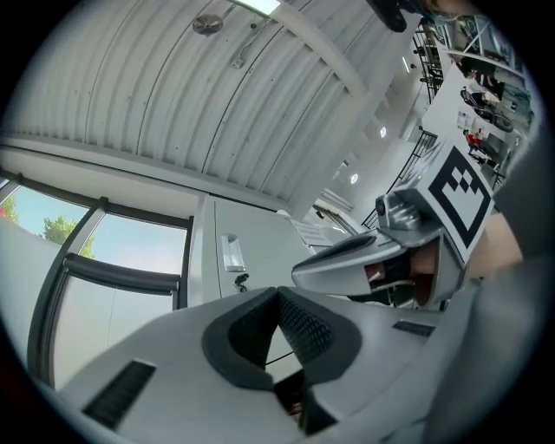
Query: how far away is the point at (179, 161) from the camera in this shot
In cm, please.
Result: The point at (179, 161) lies at roughly 106.4 centimetres from the camera.
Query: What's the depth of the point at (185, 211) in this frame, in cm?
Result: From the lens, the point at (185, 211) is about 110.4 centimetres away.
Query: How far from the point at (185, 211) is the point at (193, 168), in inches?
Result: The straight-line distance between the point at (193, 168) and the point at (185, 211) is 17.7 inches.
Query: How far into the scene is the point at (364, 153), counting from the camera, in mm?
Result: The point at (364, 153) lies at roughly 4774 millimetres from the camera.
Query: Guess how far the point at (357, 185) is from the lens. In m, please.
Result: The distance from the camera to the point at (357, 185) is 5.772 metres.
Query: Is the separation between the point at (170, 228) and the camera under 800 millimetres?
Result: Nope.
